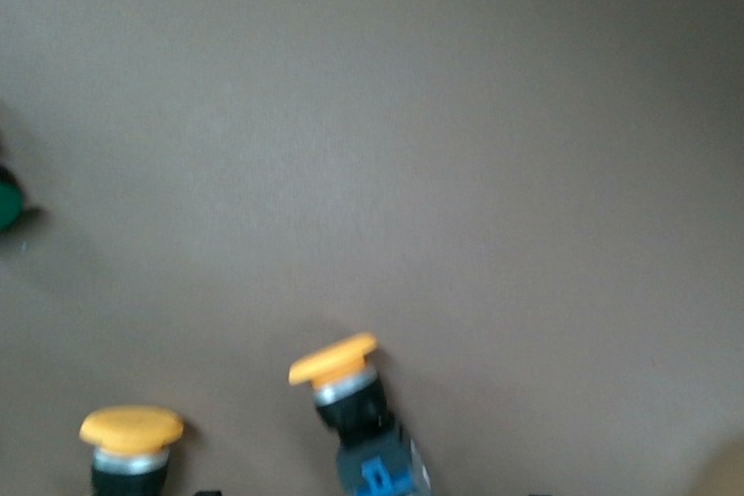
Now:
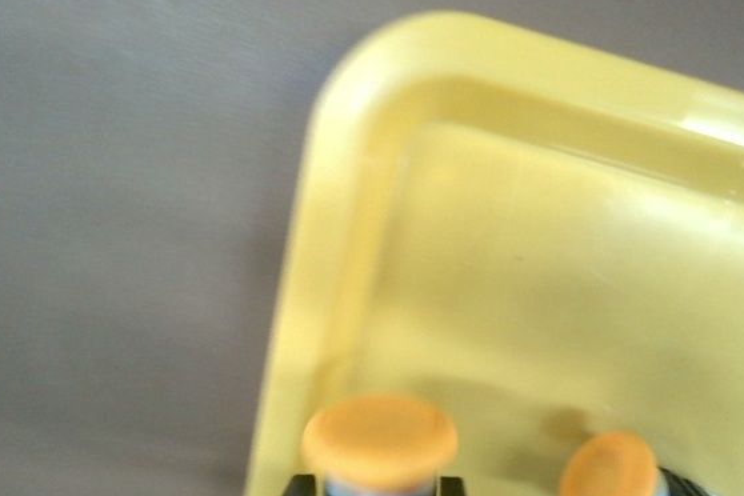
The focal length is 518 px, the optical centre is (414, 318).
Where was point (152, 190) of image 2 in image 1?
[601, 487]
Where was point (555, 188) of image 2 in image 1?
out of view
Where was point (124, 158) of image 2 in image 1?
[591, 461]
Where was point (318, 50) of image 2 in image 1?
[743, 429]
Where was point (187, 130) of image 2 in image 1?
[640, 455]
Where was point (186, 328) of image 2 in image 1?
out of view
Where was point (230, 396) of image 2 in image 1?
out of view
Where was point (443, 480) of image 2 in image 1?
on the gripper
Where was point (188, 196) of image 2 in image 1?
out of view
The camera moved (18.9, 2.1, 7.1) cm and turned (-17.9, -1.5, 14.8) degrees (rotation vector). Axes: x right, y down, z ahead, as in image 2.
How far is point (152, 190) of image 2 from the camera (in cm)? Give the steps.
Same point in image 1: (601, 487)
Lens distortion: small
With the camera's turn undone = (601, 487) rotated by (17.9, 1.5, -14.8) degrees = (625, 269)
Shift in x = 625 - 152 = 473 px
Pixels from centre = 625 - 414 = 211 px
Depth = (focal length · move right - pixels from centre · move ahead) / shift = (518 · 18.9 - 211 · 7.1) / 473 = (9790.2 - 1498.1) / 473 = 8292.1 / 473 = 17.5 cm
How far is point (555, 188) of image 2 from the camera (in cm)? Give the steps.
Same point in image 1: out of view, so can't triangulate
Depth by eye ≈ 17.6 cm
